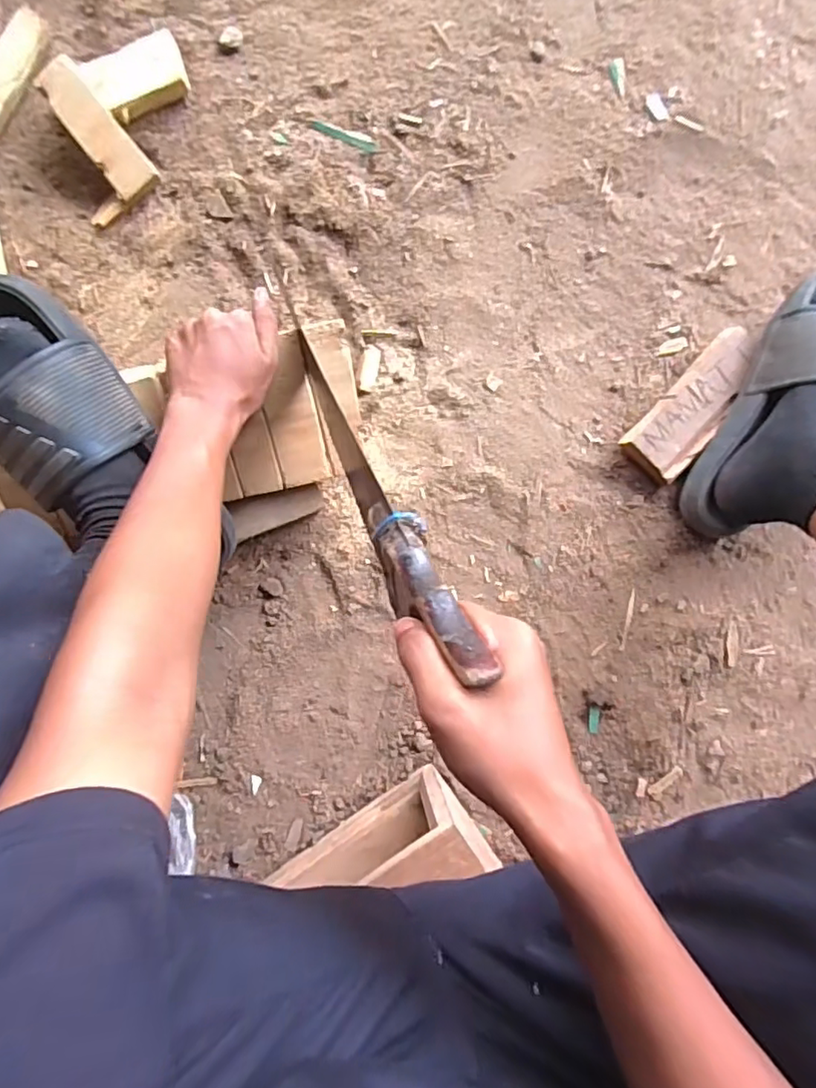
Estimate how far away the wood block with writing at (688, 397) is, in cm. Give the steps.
Edge pixels: (754, 341), (638, 465)
Real size: about 17.1 cm
Size in pixels = sqrt((754 - 638)^2 + (465 - 341)^2) = 170 px
Focal length: about 590 px
Distance from the camera = focal length * real size / size in pixels = 590 * 17.1 / 170 = 59.3 cm
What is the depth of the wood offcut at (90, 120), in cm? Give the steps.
Edge pixels: (46, 66), (144, 194)
Real size: about 16.2 cm
Size in pixels = sqrt((144 - 46)^2 + (194 - 66)^2) = 161 px
Distance from the camera = focal length * real size / size in pixels = 590 * 16.2 / 161 = 59.4 cm
